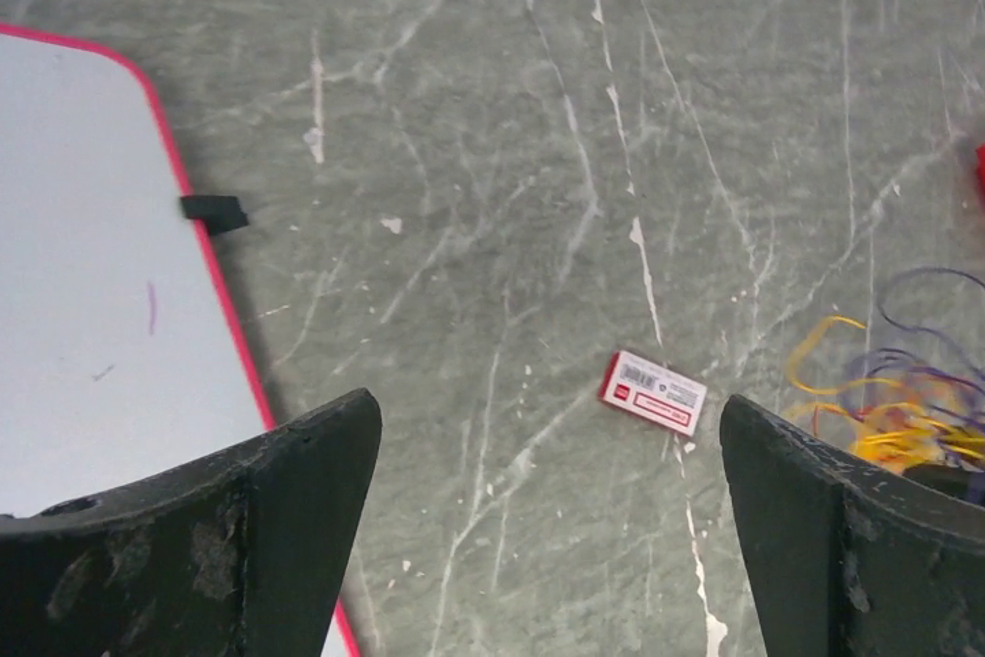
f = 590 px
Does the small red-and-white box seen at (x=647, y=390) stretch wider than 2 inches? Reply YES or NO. NO
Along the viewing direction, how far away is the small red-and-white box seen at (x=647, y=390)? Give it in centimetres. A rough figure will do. 41 centimetres
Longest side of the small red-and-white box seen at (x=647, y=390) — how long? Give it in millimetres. 72 millimetres
